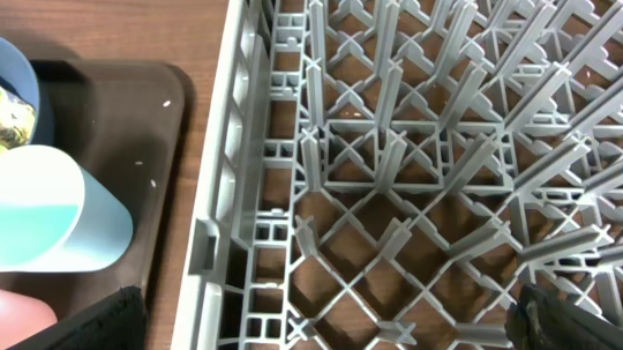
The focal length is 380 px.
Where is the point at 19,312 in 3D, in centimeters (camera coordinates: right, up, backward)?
(-18.7, -8.8, -24.1)

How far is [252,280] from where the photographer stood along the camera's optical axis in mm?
271

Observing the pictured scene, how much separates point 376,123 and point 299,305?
0.503 ft

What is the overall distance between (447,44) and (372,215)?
14.6cm

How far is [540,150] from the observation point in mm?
293

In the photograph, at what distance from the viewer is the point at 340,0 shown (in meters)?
0.363

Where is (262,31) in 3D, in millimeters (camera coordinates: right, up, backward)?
(-41, 121, -320)

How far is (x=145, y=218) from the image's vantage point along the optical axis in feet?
0.997

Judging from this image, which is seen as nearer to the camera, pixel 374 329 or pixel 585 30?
pixel 374 329

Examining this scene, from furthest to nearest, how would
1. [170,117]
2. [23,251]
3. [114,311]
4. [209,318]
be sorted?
[170,117], [23,251], [209,318], [114,311]

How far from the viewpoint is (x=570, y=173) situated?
0.282m

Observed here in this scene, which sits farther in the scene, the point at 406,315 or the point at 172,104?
the point at 172,104

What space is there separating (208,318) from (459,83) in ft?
0.720

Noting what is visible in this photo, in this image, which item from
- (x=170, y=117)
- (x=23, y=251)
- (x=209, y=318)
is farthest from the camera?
(x=170, y=117)

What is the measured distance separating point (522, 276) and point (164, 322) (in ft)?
0.860

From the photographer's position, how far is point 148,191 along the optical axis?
0.313 m

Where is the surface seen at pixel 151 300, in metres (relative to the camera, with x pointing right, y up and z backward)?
(-0.120, -0.095, -0.282)

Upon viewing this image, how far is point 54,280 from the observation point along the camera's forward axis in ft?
0.950

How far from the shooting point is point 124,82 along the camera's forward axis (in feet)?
1.159

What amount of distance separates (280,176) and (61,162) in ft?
0.497

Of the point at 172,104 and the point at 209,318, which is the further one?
the point at 172,104

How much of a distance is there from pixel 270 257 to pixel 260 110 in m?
0.115

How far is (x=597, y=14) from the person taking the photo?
35.2cm
